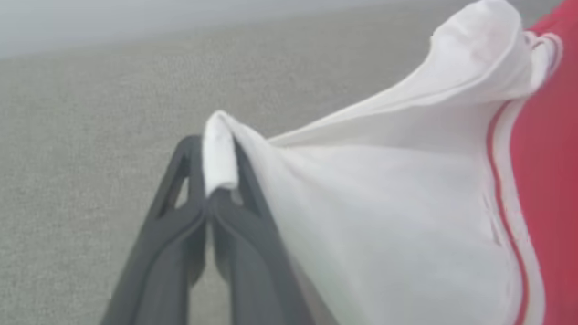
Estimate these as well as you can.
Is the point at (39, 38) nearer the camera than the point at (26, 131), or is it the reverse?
point at (26, 131)
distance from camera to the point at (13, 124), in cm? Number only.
34.5
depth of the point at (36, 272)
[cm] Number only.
25.8
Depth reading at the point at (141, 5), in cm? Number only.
60.5
